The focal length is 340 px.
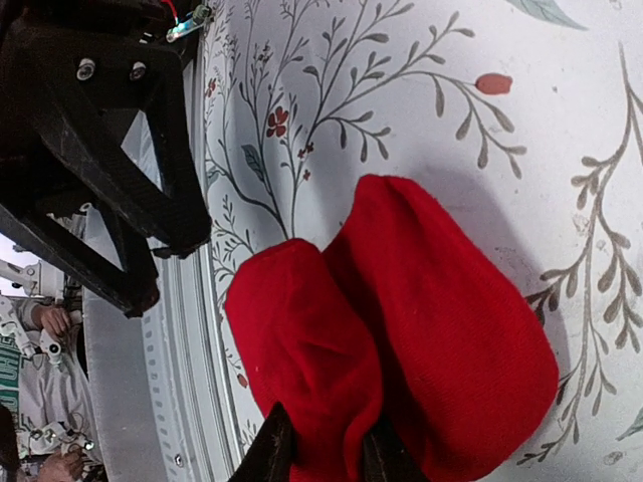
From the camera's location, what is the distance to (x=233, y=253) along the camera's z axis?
16.1 cm

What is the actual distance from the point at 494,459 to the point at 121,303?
11.8 cm

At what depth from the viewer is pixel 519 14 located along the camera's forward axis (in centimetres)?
7.5

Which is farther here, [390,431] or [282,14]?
[282,14]

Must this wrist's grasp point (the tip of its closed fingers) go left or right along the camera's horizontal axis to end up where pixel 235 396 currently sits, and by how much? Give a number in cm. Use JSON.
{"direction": "left", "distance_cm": 4.4}

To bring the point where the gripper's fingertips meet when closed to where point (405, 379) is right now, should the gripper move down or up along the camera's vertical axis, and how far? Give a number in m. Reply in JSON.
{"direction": "up", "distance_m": 0.020}

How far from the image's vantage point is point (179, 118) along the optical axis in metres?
0.103

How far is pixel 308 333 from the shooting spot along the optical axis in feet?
0.258

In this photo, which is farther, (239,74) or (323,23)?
(239,74)

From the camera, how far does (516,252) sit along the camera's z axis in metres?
0.076

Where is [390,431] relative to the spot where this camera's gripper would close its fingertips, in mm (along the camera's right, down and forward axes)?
(15, -6, -21)

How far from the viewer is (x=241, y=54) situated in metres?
0.182

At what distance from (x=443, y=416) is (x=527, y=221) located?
0.166ft

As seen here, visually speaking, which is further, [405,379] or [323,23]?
[323,23]

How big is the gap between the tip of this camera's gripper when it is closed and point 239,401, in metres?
0.075

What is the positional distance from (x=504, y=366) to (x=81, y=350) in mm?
957

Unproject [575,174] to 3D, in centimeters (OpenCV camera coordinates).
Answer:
(6.1, -1.6, 6.7)

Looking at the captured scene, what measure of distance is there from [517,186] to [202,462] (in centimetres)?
22.1

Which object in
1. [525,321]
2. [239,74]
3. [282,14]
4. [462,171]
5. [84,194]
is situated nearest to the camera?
[525,321]

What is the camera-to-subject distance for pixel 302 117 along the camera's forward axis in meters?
0.136

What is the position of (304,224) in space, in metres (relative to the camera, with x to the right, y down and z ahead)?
(-0.007, -0.005, 0.129)

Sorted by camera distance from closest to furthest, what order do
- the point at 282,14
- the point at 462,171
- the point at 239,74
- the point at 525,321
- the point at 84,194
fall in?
the point at 525,321 < the point at 462,171 < the point at 84,194 < the point at 282,14 < the point at 239,74

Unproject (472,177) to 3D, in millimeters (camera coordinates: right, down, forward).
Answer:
(40, -17, 86)

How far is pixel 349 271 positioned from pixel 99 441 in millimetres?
649

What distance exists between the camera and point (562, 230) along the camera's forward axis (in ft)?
0.224

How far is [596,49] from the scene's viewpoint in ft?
0.199

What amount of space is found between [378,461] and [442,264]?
0.046m
